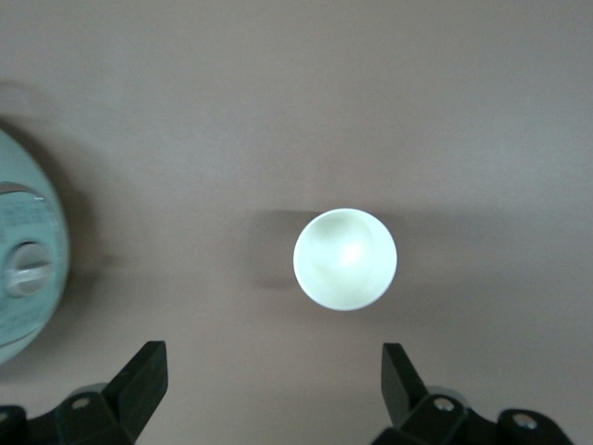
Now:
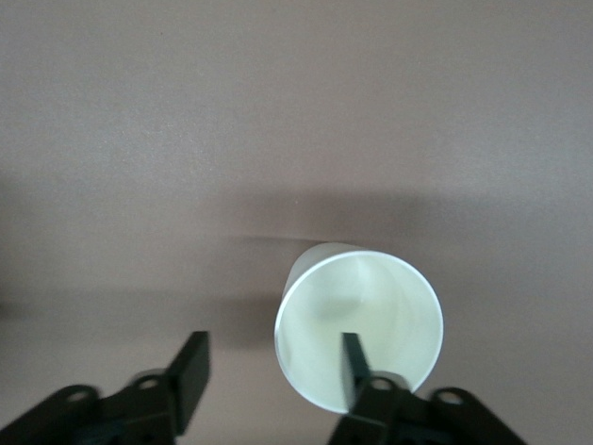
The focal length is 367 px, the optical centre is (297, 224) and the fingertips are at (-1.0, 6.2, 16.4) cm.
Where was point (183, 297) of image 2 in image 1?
[232, 252]
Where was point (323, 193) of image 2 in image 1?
[327, 179]
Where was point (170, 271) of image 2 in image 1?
[223, 235]
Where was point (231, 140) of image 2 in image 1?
[264, 145]
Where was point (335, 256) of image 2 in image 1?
[330, 211]
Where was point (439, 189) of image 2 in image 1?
[409, 176]
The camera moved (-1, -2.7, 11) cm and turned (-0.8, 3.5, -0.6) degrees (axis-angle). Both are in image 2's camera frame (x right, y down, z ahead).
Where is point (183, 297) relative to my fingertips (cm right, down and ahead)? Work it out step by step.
Match in image 1: (232, 252)
Lens distortion: small
Without the rotation = (232, 252) rotated by (0.8, -3.5, 0.6) degrees = (208, 246)
Shift in y = 246 − 297 = -51 px
Pixels from centre = 246 − 224 = 22 px
Depth = (focal length × move down − pixels from centre × move ahead) / shift = (367 × (-2.7) − 22 × 11) / (-51) = (-990.9 − 242) / (-51) = -1232.9 / (-51) = 24.2 cm
Right of the camera = (x − centre x) × depth / focal length = (183 − 297) × 24.2 / 367 = -7.5 cm
Down from the camera = (y − centre y) × depth / focal length = (297 − 224) × 24.2 / 367 = 4.8 cm
From the fingertips = (right, down, depth) − fingertips = (-7.5, 4.8, 24.2) − (-1.0, 6.2, 16.4) = (-6.5, -1.4, 7.8) cm
Is that point where the fingertips would close? no
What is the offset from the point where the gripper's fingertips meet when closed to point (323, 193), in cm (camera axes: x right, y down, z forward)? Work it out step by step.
Match in image 1: (327, 179)
Lens distortion: small
Without the rotation = (327, 179) rotated by (0.8, -3.5, 0.6) degrees = (305, 174)
Shift in y = 174 − 193 = -19 px
Pixels from centre = 174 − 224 = -50 px
Depth = (focal length × move down − pixels from centre × move ahead) / shift = (367 × (-2.7) − (-50) × 11) / (-19) = (-990.9 − (-550)) / (-19) = -440.9 / (-19) = 23.2 cm
Right of the camera = (x − centre x) × depth / focal length = (323 − 297) × 23.2 / 367 = 1.6 cm
Down from the camera = (y − centre y) × depth / focal length = (193 − 224) × 23.2 / 367 = -2.0 cm
From the fingertips = (right, down, depth) − fingertips = (1.6, -2.0, 23.2) − (-1.0, 6.2, 16.4) = (2.6, -8.2, 6.8) cm
Is that point where the fingertips would close? no
